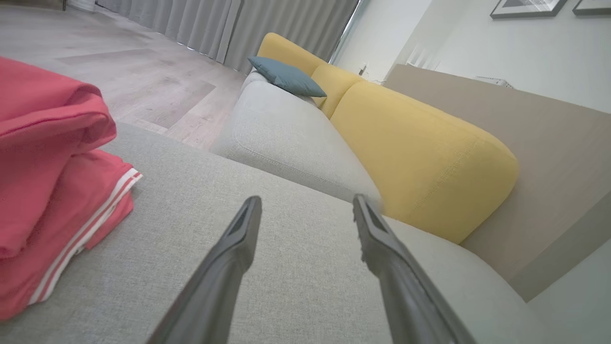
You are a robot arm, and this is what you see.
- Which has more distance from the camera: the spot at pixel x=258, y=93 or the spot at pixel x=492, y=41?
a. the spot at pixel x=492, y=41 b. the spot at pixel x=258, y=93
- a.
- Estimate, in the real 3D scene, the distance from the spot at pixel x=199, y=290 to the spot at pixel x=492, y=41.
a. 194 cm b. 135 cm c. 93 cm
- a.
- Give me the depth of the spot at pixel x=217, y=78.
a. 250 cm b. 1096 cm c. 523 cm
- a.
- Looking at this photo, what's the depth of the spot at pixel x=199, y=290?
a. 6 cm b. 4 cm c. 9 cm
- a.
- Is the spot at pixel x=558, y=70 at less than 200 cm from the camera?
a. Yes b. No
- a.
- Estimate depth: the spot at pixel x=67, y=111.
a. 9 cm b. 23 cm c. 6 cm d. 15 cm
- d.
- distance from camera to the spot at pixel x=57, y=227?
a. 10 cm b. 16 cm
- b.
